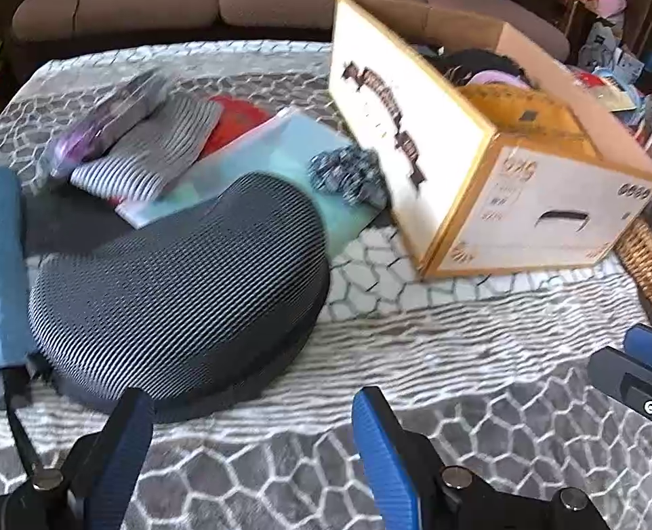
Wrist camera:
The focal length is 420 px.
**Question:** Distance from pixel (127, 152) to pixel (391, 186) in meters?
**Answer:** 0.259

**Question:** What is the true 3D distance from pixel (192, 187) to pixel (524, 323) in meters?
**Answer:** 0.344

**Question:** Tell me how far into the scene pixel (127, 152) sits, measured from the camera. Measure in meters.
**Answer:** 0.355

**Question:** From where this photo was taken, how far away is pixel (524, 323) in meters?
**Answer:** 0.374

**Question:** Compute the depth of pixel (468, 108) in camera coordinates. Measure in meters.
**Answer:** 0.274

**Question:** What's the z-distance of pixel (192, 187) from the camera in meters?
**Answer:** 0.376

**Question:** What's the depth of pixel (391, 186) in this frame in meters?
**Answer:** 0.412

